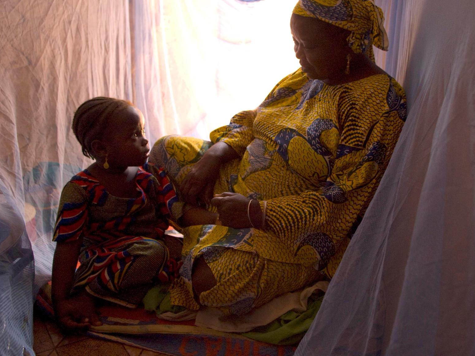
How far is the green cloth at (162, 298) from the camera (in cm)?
132.0
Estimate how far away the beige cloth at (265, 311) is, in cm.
124.7
